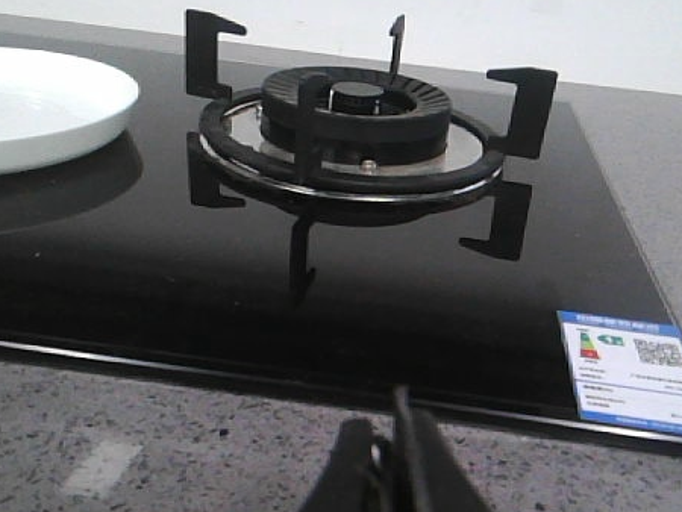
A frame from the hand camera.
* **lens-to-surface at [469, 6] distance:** 67.4 cm
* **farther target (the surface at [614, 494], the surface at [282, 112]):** The surface at [282, 112]
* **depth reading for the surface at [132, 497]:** 19.6 cm
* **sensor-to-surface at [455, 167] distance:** 41.0 cm
